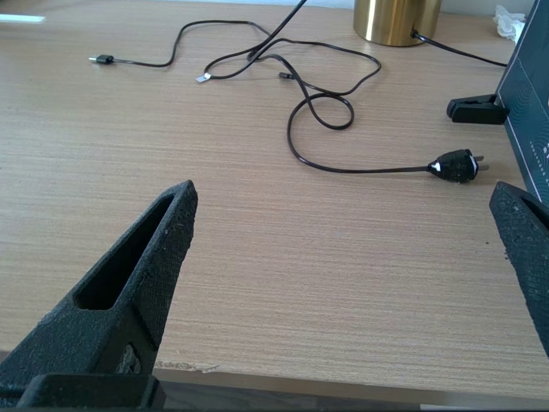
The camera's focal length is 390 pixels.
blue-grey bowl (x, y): blue-grey bowl not found
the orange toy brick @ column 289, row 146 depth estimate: not in frame
